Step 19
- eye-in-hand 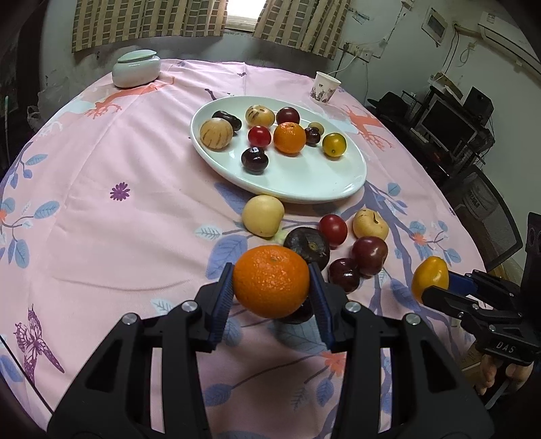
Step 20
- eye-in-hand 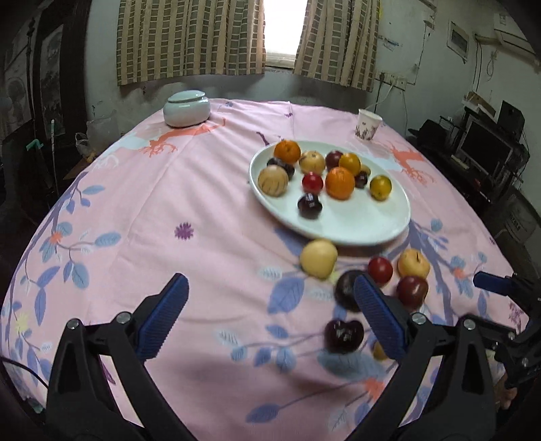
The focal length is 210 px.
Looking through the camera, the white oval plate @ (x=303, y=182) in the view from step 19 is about twenty-six centimetres away.
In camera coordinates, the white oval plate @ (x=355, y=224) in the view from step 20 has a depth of twenty-seven centimetres.
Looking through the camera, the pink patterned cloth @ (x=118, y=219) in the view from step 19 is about sixteen centimetres away.
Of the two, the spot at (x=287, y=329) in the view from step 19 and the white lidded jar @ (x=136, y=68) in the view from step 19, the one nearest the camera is the spot at (x=287, y=329) in the view from step 19.
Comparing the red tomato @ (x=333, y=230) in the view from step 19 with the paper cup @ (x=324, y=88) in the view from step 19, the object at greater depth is the paper cup.
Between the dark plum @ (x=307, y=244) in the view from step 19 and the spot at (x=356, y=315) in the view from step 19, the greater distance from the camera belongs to the dark plum @ (x=307, y=244) in the view from step 19.
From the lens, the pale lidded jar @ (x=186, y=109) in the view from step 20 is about forty-six centimetres away.
